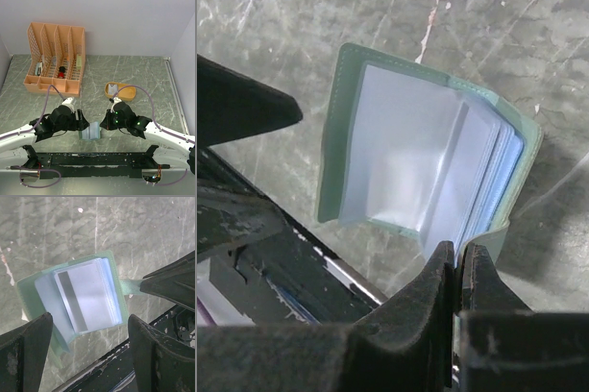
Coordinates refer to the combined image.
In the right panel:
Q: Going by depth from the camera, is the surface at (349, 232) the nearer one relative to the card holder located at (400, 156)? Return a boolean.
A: false
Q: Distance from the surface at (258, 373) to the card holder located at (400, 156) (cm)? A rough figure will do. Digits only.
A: 21
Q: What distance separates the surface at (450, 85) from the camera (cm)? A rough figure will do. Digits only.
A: 23
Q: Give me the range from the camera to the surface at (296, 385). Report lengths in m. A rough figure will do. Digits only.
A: 0.03
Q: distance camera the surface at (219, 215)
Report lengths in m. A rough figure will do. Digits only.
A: 0.15
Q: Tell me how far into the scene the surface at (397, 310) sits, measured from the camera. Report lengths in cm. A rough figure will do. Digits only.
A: 9
